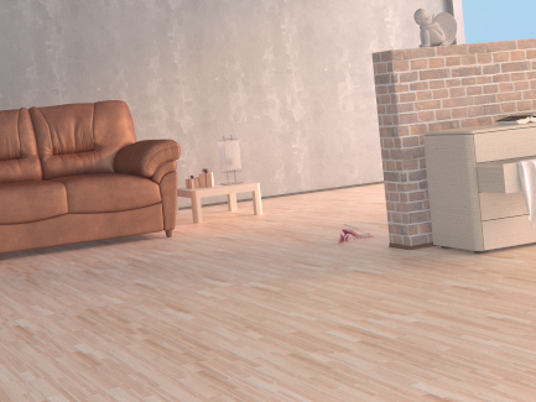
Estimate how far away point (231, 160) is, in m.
8.347
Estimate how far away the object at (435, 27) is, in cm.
597.7
